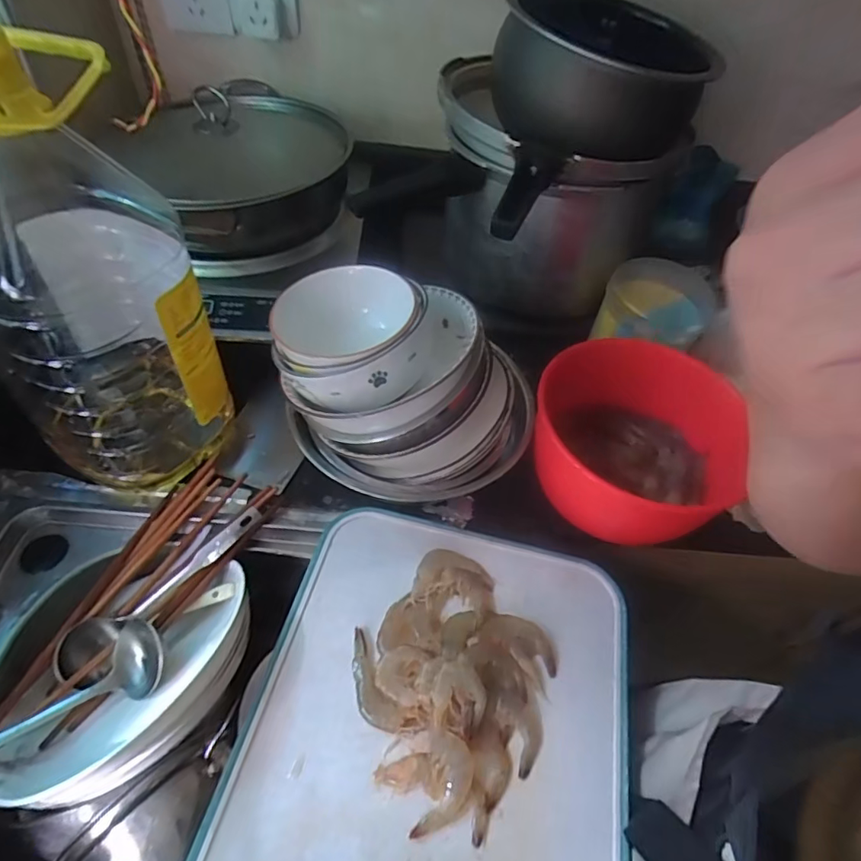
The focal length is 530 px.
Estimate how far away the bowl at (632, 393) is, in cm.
50.4
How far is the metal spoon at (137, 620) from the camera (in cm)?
45.0
